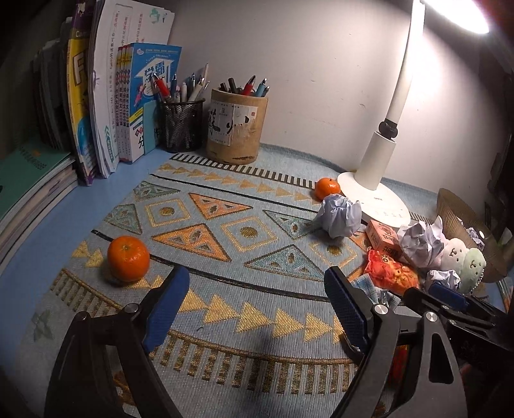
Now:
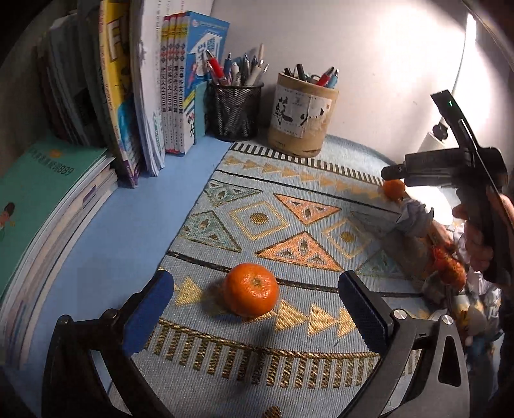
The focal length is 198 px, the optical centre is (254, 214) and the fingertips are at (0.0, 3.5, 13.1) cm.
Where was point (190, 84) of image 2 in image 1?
[137, 103]
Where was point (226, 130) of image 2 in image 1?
[171, 143]
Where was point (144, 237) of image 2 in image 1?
[82, 220]
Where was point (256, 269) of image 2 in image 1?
[132, 240]
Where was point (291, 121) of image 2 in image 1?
[219, 130]
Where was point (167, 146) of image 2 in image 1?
[120, 155]
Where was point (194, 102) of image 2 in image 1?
[142, 118]
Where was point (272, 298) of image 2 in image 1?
[137, 265]
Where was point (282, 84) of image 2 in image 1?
[212, 97]
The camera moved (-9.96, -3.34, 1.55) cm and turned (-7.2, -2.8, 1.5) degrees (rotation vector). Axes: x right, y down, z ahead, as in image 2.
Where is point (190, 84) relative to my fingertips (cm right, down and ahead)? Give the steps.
Same point in image 1: (137, 103)
Lens distortion: too large to triangulate
Depth by eye ≈ 21.4 cm
Right of the camera ≈ -8.6 cm
Down from the camera ≈ -17.5 cm
Offset = (right, down, depth) - fingertips = (-8.6, -17.5, 21.4) - (0.0, 3.5, 13.1) = (-8.6, -21.0, 8.3) cm
If I closed now, would that point be between the fingertips? no
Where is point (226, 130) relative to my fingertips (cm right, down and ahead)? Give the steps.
Same point in image 1: (171, 143)
Lens distortion: too large to triangulate
Depth by eye ≈ 31.0 cm
Right of the camera ≈ -4.8 cm
Down from the camera ≈ -14.2 cm
Offset = (right, down, depth) - fingertips = (-4.8, -14.2, 31.0) - (0.0, 3.5, 13.1) = (-4.8, -17.7, 17.9) cm
If I closed now, would that point be between the fingertips? no
